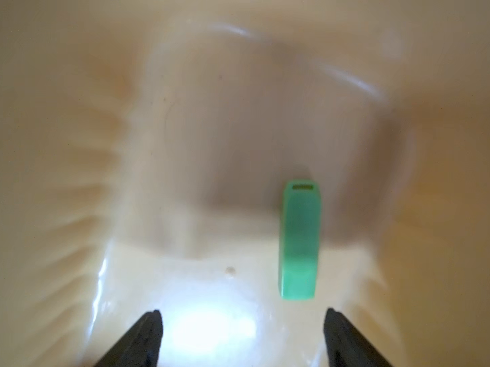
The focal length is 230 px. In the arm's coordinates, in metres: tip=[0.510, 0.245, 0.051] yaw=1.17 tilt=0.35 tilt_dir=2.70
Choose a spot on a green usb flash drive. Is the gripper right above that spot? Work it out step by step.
Green usb flash drive: pixel (301, 196)
Spot straight below the gripper: (233, 287)
Error right in the image ≈ 0.033 m
Error up in the image ≈ 0.050 m
Image right, in the arm's axes = (cos(yaw), sin(yaw)) = (cos(1.17), sin(1.17)) = (0.390, 0.921)
Image up, in the arm's axes = (-sin(yaw), cos(yaw)) = (-0.921, 0.390)
Move = error right × image right + error up × image up = 0.033 × (0.390, 0.921) + 0.050 × (-0.921, 0.390) = (-0.033, 0.050) m
New position = tip + move = (0.510, 0.245) + (-0.033, 0.050) = (0.477, 0.295) m
Length of the move = √((-0.033)² + 0.050²) = 0.060 m
Lined up (within 0.02 m)? 0.060 ≥ 0.02, so no
